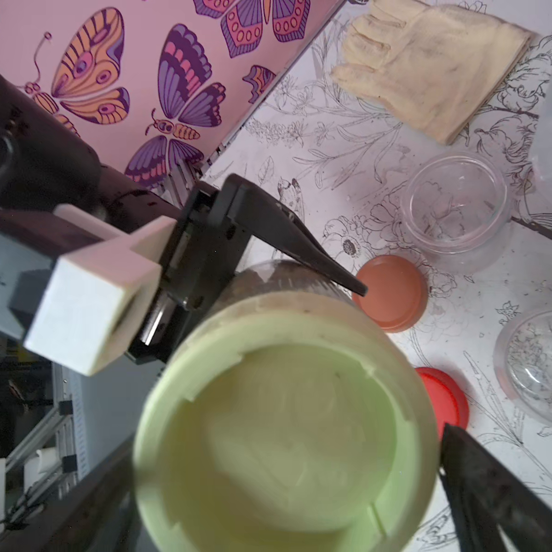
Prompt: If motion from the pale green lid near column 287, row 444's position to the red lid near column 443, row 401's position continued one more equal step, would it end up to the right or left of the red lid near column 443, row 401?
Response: right

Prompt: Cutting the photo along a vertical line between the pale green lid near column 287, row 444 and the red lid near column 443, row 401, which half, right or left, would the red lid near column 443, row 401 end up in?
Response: right

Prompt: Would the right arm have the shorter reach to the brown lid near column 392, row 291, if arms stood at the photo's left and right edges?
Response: yes

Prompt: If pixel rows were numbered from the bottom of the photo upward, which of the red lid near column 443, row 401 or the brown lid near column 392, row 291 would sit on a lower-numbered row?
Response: the red lid

